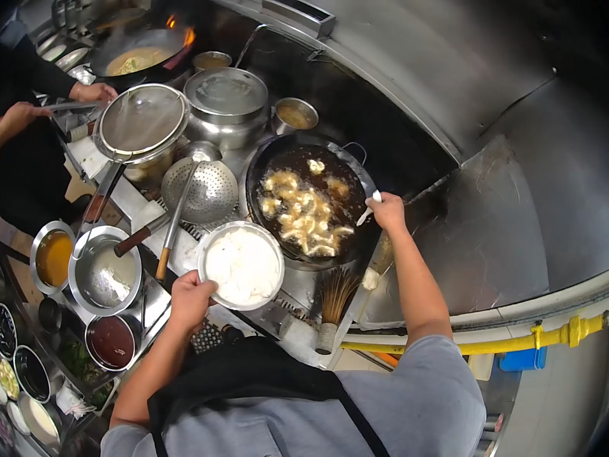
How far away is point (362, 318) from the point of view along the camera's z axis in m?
0.697

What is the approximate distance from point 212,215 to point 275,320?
13.92 inches

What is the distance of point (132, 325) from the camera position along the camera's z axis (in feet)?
2.070

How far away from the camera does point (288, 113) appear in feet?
2.851

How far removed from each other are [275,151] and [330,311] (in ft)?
1.674

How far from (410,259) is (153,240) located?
2.062 ft

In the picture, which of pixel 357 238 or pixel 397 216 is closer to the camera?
pixel 397 216

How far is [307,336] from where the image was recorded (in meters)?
0.615

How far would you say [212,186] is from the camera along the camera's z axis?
0.704 m

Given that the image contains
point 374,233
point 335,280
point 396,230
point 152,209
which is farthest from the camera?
point 374,233

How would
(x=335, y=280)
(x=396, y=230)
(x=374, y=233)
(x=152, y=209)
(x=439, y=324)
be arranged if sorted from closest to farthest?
1. (x=439, y=324)
2. (x=396, y=230)
3. (x=152, y=209)
4. (x=335, y=280)
5. (x=374, y=233)

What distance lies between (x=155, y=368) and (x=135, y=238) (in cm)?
30.9

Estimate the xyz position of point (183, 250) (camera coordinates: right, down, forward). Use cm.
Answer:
(-31.5, 5.6, 55.4)

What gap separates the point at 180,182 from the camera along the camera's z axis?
2.126 feet

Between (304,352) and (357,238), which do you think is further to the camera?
(357,238)

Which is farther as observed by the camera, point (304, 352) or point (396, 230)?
point (304, 352)

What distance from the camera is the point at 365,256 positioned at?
30.13 inches

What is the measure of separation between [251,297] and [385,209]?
33.6cm

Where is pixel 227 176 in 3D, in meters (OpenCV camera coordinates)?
(-0.243, -0.166, 0.708)

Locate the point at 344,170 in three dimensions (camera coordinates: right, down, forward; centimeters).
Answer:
(13.9, -20.1, 79.0)

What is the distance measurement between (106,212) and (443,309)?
151.2cm

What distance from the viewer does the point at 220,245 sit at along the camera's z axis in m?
0.420

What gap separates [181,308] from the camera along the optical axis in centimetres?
31.1
